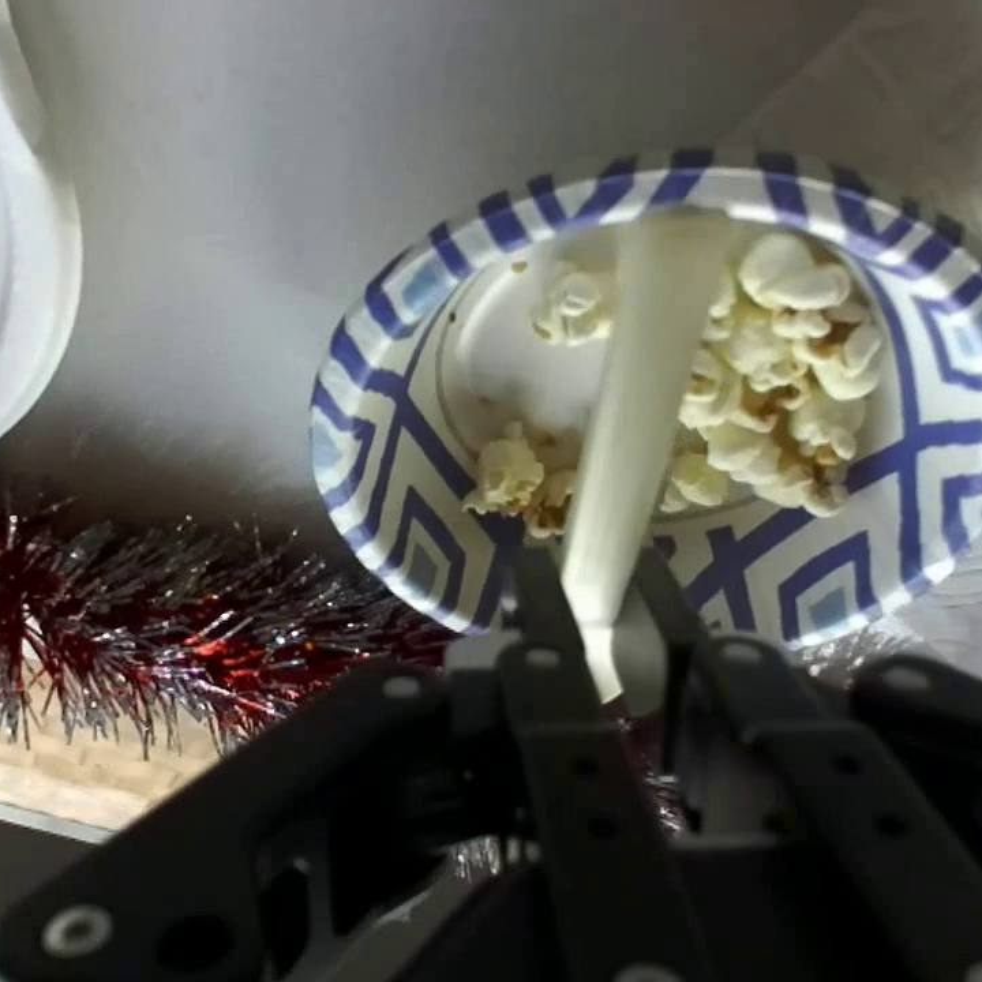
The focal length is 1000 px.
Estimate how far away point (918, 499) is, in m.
0.22
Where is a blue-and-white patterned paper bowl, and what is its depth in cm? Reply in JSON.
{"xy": [787, 574], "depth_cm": 24.8}
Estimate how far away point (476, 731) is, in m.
0.12
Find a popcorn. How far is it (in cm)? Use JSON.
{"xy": [574, 311], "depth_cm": 20.3}
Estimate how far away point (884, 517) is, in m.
0.23
